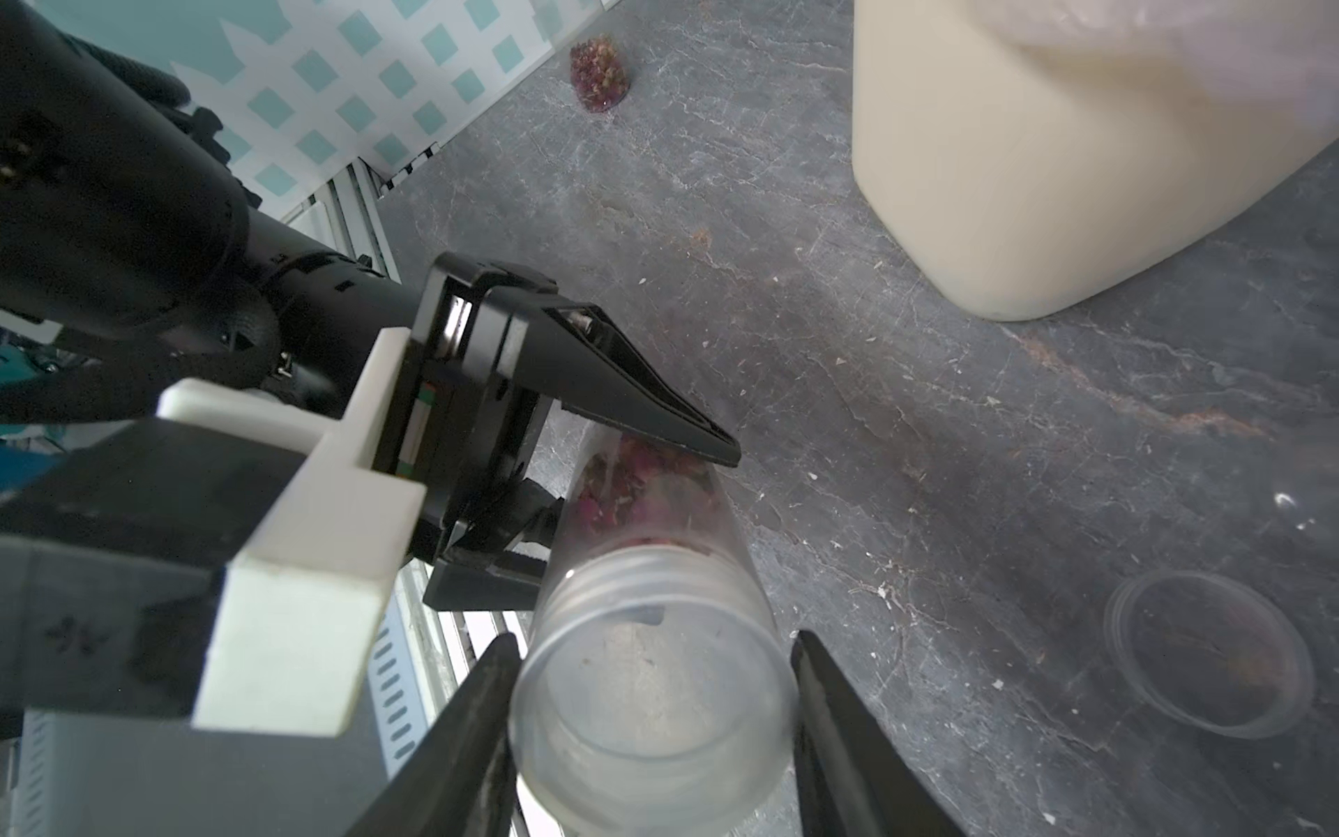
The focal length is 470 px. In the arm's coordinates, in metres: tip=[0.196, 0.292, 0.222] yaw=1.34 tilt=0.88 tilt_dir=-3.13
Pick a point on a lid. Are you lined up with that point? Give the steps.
Lid: pixel (653, 702)
Where the gripper would land if it went straight down: (661, 672)
Error right in the picture ≈ 0.001 m
Error up in the picture ≈ -0.004 m
Picture right, in the arm's axes = (cos(yaw), sin(yaw)) = (cos(1.34), sin(1.34)) = (0.229, 0.973)
Picture up, in the arm's axes = (-sin(yaw), cos(yaw)) = (-0.973, 0.229)
Move = error right * picture right + error up * picture up = 0.001 * (0.229, 0.973) + (-0.004) * (-0.973, 0.229) = (0.004, 0.000) m
New position = tip + move = (0.196, 0.292) + (0.004, 0.000) = (0.200, 0.292) m
Distance to move = sqrt(0.004^2 + 0.000^2) = 0.004 m
Lined up (within 0.02 m)? 0.004 < 0.02, so yes
